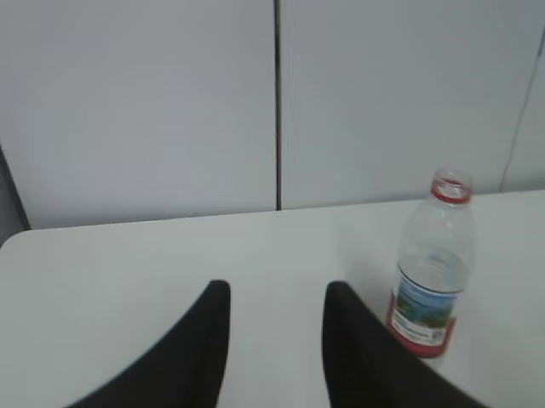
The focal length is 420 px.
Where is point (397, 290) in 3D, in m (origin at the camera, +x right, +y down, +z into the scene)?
(0.116, 0.094, 0.392)

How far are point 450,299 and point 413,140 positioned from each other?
353 mm

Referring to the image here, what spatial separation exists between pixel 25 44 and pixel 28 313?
326 mm

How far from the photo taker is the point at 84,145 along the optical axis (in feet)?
1.968

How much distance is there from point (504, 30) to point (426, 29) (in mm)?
118

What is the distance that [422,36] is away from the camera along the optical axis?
579mm

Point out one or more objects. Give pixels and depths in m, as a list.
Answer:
- bottle (429, 272): 0.362 m

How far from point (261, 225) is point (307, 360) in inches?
9.48

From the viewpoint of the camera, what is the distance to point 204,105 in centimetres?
58.9

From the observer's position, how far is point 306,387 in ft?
1.363

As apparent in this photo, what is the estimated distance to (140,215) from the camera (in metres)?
0.671

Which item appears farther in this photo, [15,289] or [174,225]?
[174,225]

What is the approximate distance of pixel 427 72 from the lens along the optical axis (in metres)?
0.609

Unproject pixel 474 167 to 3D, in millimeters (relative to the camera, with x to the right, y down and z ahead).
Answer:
(339, -37, 708)

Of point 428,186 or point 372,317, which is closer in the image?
point 372,317

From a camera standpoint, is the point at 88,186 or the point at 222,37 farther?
the point at 88,186

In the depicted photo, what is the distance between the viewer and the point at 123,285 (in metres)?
0.533

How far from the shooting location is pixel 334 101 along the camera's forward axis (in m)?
0.609
